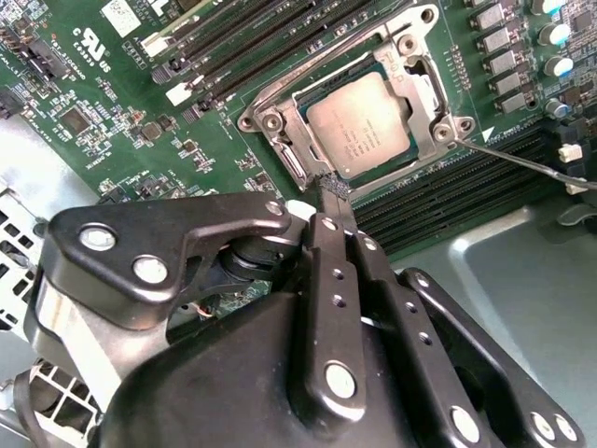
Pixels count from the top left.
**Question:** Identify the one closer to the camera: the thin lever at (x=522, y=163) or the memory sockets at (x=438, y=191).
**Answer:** the thin lever

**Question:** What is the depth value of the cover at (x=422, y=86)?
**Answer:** 0.164 metres

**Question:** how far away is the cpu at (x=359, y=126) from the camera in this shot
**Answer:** 0.176 metres

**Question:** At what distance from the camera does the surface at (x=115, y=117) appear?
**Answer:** 0.182 metres

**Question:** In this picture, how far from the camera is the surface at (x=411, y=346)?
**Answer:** 0.080 metres

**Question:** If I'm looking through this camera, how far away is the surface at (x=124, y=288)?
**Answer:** 0.065 metres

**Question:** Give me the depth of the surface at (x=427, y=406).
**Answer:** 0.068 metres

